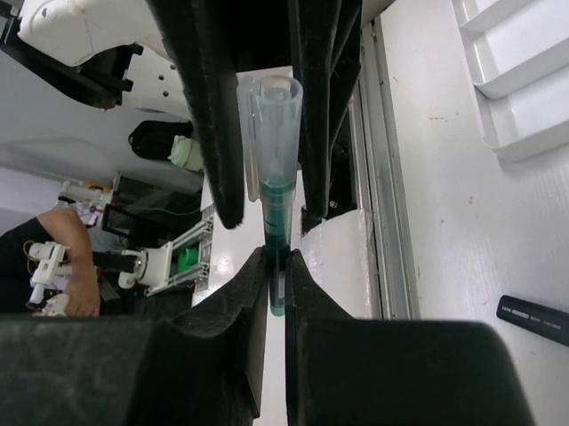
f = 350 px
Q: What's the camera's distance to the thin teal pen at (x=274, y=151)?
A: 0.097m
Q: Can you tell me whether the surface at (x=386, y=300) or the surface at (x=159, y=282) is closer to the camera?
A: the surface at (x=386, y=300)
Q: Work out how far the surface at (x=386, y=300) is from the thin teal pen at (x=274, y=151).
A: 0.399m
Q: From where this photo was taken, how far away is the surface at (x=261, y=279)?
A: 0.106m
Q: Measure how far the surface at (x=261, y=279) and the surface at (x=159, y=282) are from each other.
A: 1.028m
